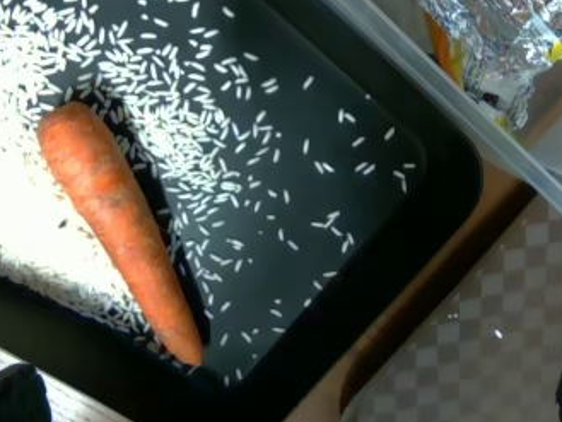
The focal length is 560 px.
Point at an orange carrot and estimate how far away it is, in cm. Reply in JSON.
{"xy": [84, 159], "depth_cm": 21.9}
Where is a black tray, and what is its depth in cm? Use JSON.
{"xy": [217, 419], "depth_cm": 28.3}
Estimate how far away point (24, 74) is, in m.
0.23
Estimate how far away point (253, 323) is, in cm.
28.3
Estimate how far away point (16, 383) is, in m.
0.09
